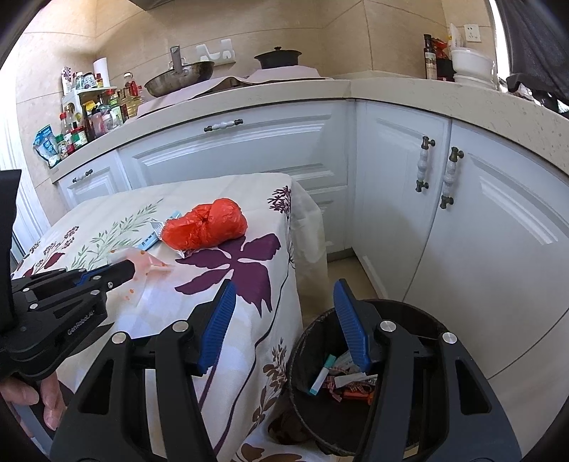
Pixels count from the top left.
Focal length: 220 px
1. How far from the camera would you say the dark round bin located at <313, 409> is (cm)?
26.0
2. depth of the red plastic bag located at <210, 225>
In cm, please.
21.6
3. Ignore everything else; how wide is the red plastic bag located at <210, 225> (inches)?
1.8
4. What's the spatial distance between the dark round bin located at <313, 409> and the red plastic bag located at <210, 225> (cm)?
31.9
